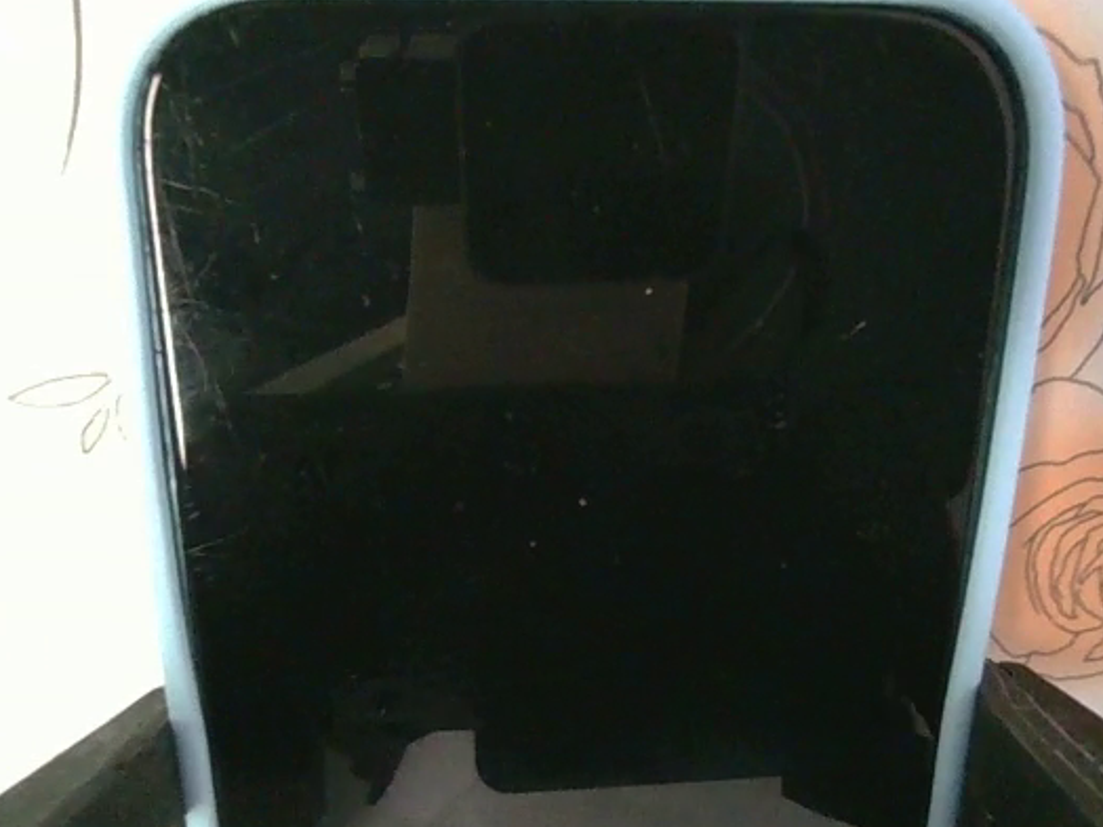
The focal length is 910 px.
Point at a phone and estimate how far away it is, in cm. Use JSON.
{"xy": [596, 222], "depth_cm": 7.8}
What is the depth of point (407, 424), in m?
0.082
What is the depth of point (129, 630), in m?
0.094
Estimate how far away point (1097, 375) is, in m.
0.088
